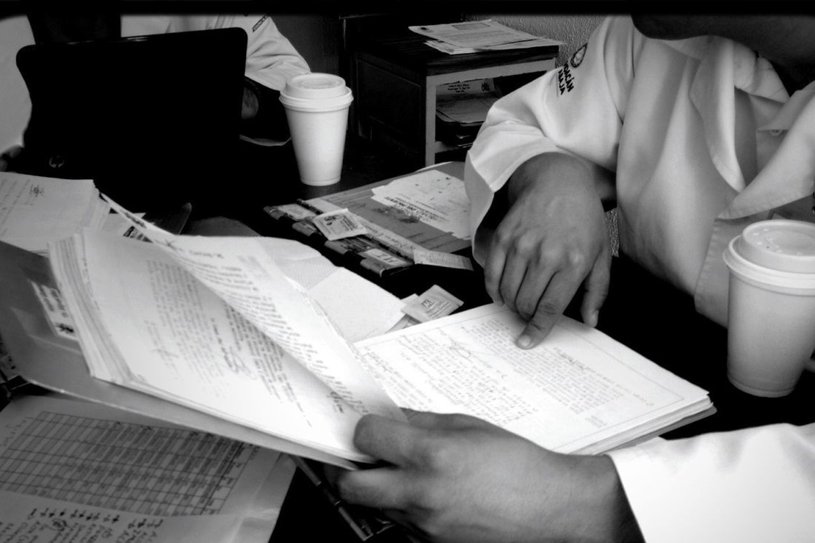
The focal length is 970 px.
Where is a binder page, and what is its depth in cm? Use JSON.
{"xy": [529, 379], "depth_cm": 71.6}
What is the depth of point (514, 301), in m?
0.80
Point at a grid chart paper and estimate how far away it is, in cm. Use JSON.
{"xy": [119, 465], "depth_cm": 64.0}
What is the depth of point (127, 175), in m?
1.00
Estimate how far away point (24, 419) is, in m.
0.68
